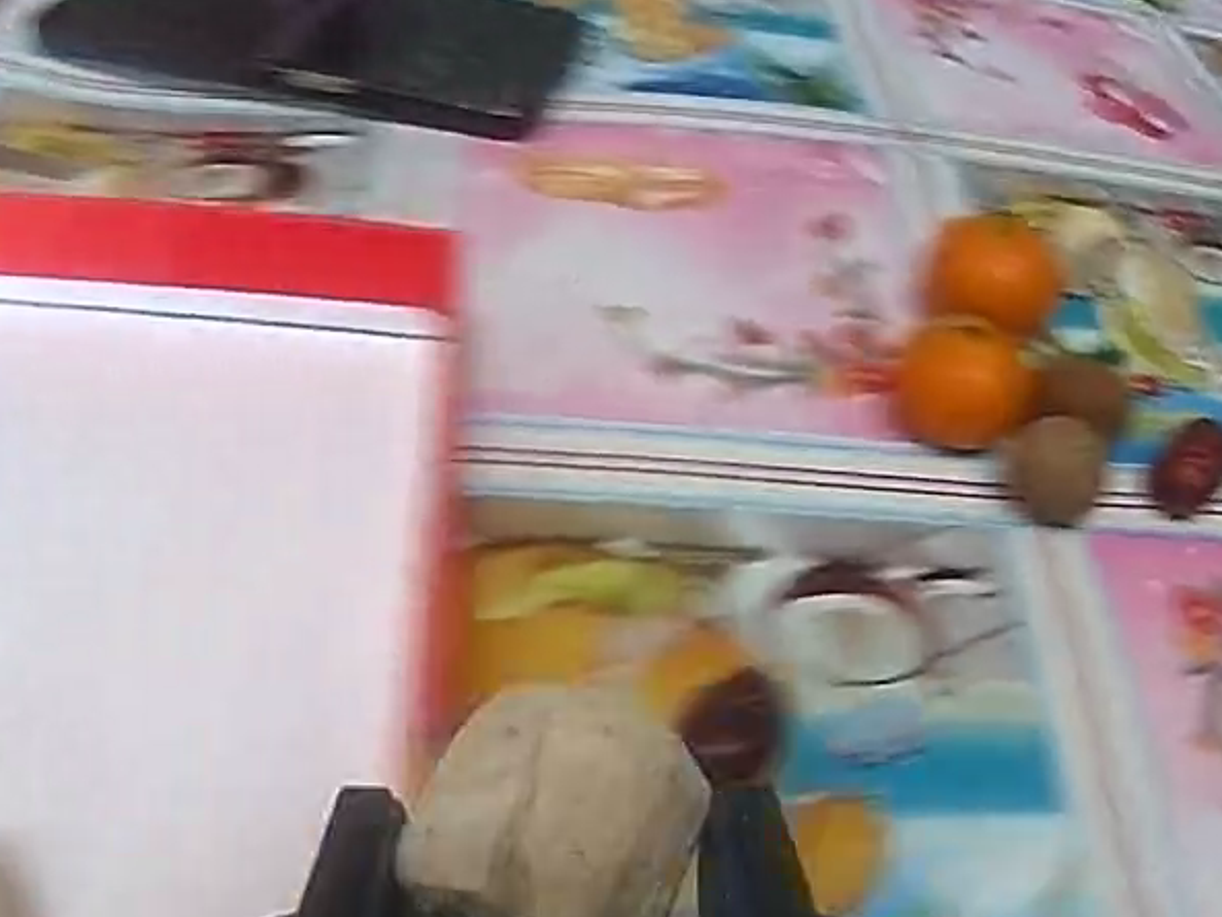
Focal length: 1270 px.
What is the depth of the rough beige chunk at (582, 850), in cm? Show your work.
Physical size ≈ 2.5 cm
Endpoints: (429, 782), (677, 893)
Apparent size = √((677 − 429)² + (893 − 782)²) = 272 px
Depth = focal length × physical size ÷ apparent size = 1270 × 2.5 ÷ 272 = 11.7 cm
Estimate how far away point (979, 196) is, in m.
0.35
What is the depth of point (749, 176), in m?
0.34
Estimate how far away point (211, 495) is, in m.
0.24
